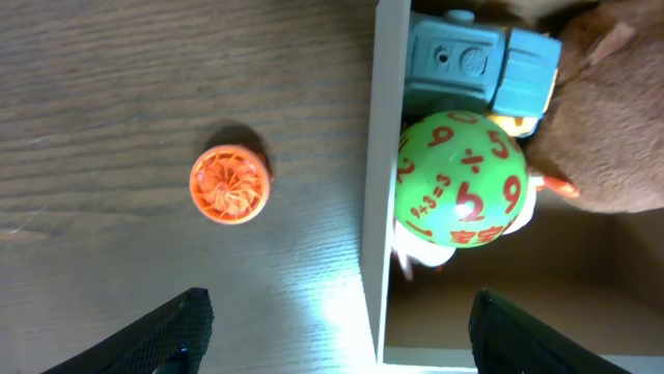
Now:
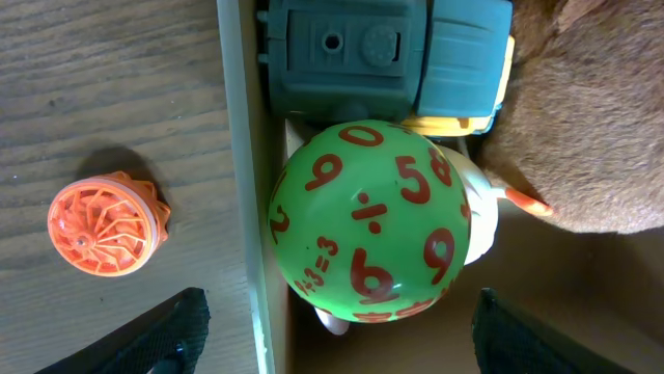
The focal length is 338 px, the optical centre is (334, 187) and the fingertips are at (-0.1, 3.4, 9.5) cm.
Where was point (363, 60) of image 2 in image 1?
[461, 72]
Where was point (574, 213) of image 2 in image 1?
[595, 194]
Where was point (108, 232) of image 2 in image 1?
[237, 186]
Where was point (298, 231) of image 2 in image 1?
[421, 171]
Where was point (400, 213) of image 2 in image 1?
[491, 162]
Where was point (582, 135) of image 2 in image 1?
[604, 136]
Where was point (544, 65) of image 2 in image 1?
[578, 87]
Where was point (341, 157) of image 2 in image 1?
[452, 128]
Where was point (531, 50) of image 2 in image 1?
[569, 76]
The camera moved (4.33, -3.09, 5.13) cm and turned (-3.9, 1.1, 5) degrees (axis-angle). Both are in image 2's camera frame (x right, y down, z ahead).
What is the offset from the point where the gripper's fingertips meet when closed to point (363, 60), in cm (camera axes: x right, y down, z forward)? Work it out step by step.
Match in image 1: (461, 72)
Lens distortion: small
With the camera's turn undone = (461, 72) rotated by (3.9, -1.1, -5) degrees = (445, 36)
Shift in x = 445 − 363 = 82 px
Pixels from centre = 445 − 334 = 111 px
Depth = (focal length × move right − pixels from centre × move ahead) ÷ shift = (338 × 4.33 − 111 × 5.13) ÷ 82 = (1463.54 − 569.43) ÷ 82 = 894.11 ÷ 82 = 10.9 cm
Right of the camera = (x − centre x) × depth ÷ focal length = (363 − 334) × 10.9 ÷ 338 = 0.9 cm
Down from the camera = (y − centre y) × depth ÷ focal length = (60 − 187) × 10.9 ÷ 338 = -4.1 cm
Offset = (right, down, depth) − fingertips = (0.9, -4.1, 10.9) − (-0.1, 3.4, 9.5) = (1.0, -7.5, 1.4) cm
Would closing now pinch that exact spot? no
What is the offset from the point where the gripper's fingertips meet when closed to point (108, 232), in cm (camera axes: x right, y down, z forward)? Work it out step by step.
Match in image 1: (237, 186)
Lens distortion: small
With the camera's turn undone = (237, 186) rotated by (3.9, -1.1, -5) degrees = (229, 172)
Shift in x = 229 − 108 = 121 px
Pixels from centre = 229 − 334 = -105 px
Depth = (focal length × move right − pixels from centre × move ahead) ÷ shift = (338 × 4.33 − (-105) × 5.13) ÷ 121 = (1463.54 − (-538.65)) ÷ 121 = 2002.19 ÷ 121 = 16.5 cm
Right of the camera ≈ -11.2 cm
Down from the camera ≈ 2.2 cm
Offset = (right, down, depth) − fingertips = (-11.2, 2.2, 16.5) − (-0.1, 3.4, 9.5) = (-11.1, -1.2, 7.0) cm
Would closing now pinch that exact spot? no
